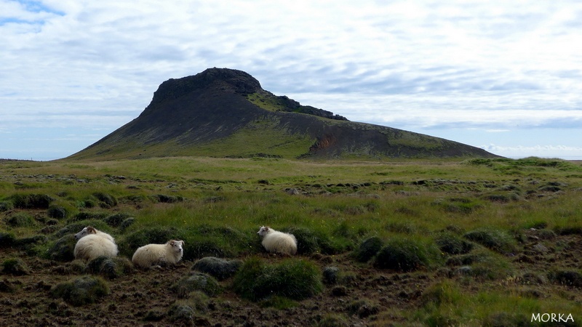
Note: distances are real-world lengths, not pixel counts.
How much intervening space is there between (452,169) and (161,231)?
51.4m

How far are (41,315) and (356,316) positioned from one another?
20.3ft

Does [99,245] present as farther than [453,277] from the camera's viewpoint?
Yes

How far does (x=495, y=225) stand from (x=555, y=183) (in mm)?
22361

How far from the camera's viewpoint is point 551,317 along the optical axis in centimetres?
721

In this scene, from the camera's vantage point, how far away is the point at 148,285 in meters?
10.7

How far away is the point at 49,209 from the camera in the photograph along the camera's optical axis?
1916 cm

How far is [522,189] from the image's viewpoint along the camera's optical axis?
31.4m

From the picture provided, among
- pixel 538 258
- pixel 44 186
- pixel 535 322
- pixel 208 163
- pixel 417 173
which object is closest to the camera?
pixel 535 322

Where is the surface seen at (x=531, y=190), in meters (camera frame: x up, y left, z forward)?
(-1.82, -16.52, 30.41)

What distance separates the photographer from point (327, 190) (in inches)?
1344

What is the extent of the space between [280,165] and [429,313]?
204 feet

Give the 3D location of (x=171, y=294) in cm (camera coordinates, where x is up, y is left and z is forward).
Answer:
(-296, 269, 996)

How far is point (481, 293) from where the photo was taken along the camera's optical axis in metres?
8.66

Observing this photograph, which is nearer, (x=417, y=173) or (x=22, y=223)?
(x=22, y=223)

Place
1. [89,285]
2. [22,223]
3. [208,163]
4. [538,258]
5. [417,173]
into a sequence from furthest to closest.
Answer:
[208,163] > [417,173] > [22,223] > [538,258] > [89,285]

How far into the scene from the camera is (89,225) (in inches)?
611

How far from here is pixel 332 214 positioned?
18328 mm

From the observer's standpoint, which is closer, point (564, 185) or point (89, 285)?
point (89, 285)

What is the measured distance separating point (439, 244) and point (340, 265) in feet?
11.2

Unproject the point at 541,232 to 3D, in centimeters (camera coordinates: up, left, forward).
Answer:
(-235, -846, 1495)

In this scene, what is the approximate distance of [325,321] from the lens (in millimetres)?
8242

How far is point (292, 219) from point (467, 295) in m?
8.96
